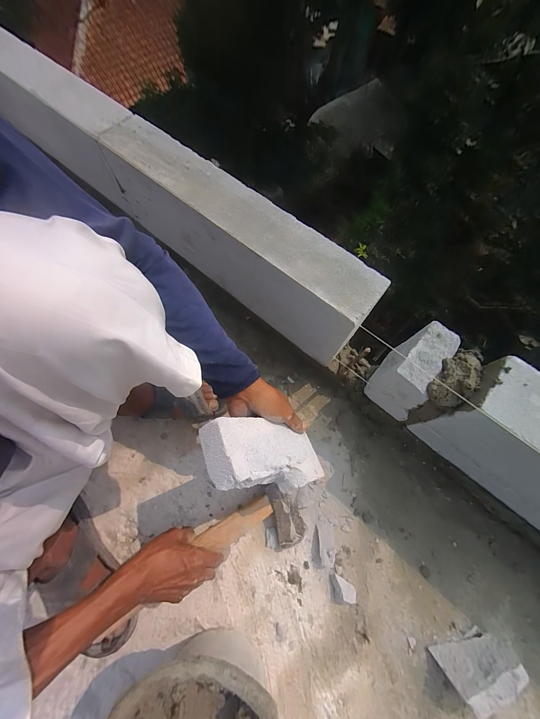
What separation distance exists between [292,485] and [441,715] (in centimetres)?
45.2

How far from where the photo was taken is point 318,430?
549 millimetres

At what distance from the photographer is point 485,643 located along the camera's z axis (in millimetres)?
427

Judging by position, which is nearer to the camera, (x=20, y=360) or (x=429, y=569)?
(x=20, y=360)

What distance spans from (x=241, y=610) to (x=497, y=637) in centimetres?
42.7

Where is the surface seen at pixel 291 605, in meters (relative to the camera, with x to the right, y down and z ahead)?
(0.037, 0.419, 0.449)

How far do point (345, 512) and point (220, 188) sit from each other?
2.072 feet

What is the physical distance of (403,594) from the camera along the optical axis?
45.9 centimetres

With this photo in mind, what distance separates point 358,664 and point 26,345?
2.101 feet

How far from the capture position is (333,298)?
386mm

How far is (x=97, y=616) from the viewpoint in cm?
31.0

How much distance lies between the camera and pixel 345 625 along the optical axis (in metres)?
0.446

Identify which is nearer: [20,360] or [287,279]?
[20,360]

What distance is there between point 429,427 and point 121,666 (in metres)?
0.632

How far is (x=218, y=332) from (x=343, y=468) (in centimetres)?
37.1

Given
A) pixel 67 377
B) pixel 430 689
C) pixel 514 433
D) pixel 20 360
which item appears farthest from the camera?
pixel 430 689

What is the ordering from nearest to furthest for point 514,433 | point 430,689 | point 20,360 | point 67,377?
point 20,360, point 67,377, point 514,433, point 430,689

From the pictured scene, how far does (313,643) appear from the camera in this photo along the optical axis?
17.12 inches

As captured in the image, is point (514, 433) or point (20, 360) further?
point (514, 433)

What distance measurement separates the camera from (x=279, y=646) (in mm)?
432

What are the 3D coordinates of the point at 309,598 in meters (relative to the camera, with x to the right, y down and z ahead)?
(0.067, 0.410, 0.452)

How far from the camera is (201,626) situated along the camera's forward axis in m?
0.438

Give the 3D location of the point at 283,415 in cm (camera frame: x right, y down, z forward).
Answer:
(2.0, 8.1, 37.6)
